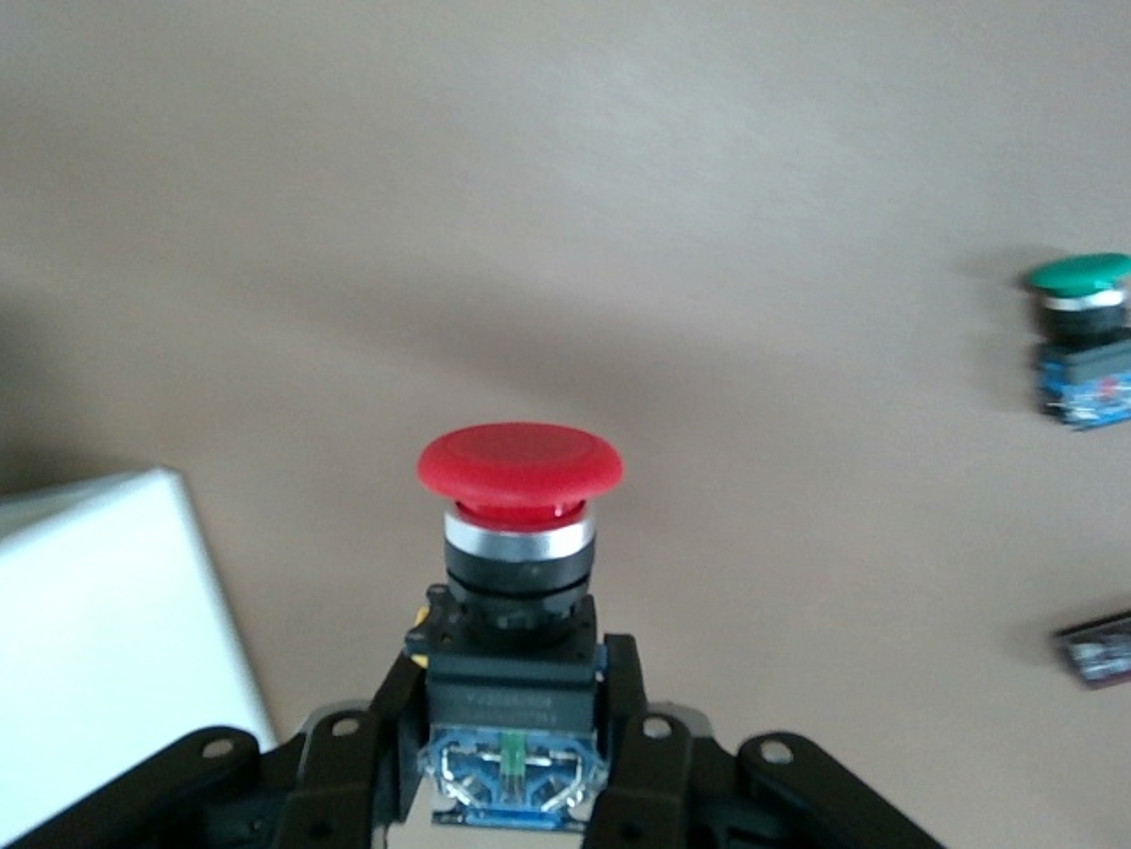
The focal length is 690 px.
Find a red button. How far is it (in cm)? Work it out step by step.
Position in the image: (520, 476)
Edges: (419, 476), (621, 476)
Apparent size = 621 - 419 = 202 px
Real size ≈ 4.2 cm
Depth = focal length · real size / apparent size = 690 · 4.2 / 202 = 14.3 cm
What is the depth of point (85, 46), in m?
0.346
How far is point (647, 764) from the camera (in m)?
0.107
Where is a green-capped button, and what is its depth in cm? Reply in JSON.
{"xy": [1085, 275], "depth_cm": 30.8}
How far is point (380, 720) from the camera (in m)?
0.121
